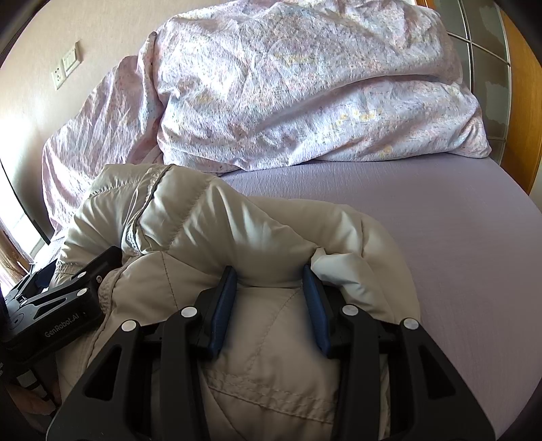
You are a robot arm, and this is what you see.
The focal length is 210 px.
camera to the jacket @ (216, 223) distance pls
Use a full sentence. From the viewpoint of this photo, the jacket @ (216, 223) is 112 mm away.
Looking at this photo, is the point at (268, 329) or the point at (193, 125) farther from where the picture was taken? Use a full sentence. Of the point at (268, 329) and the point at (193, 125), the one sitting further away is the point at (193, 125).
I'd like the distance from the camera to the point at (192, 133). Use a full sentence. The estimated depth of the point at (192, 133) from the camera is 287 mm.
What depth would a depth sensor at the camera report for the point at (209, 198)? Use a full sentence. From the viewpoint of this photo, the point at (209, 198) is 117 mm away.
